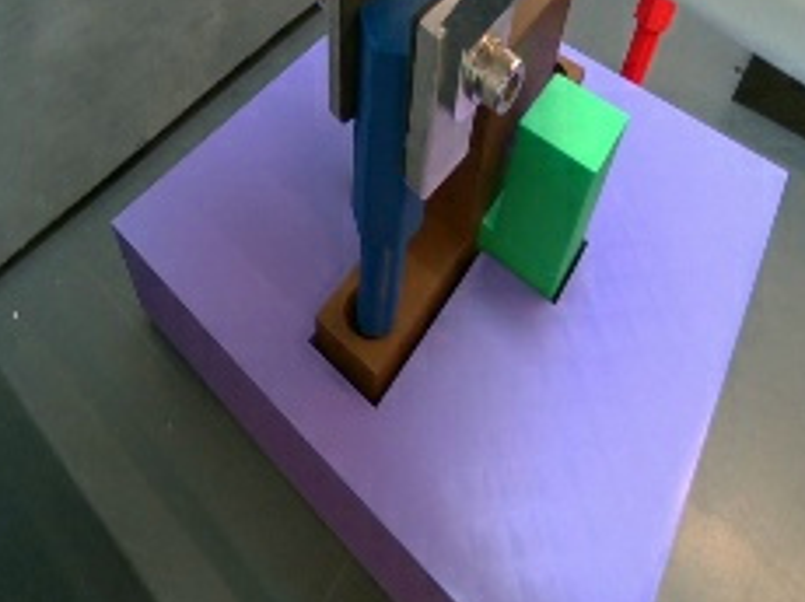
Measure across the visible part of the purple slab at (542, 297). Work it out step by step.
Actual size ≈ 24.2 cm
Edges: (312, 498), (724, 140)
Size in the image = √((724 - 312)² + (498 - 140)²) = 546 px
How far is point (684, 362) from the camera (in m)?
0.212
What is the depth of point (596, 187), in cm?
20.2
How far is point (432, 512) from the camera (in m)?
0.182
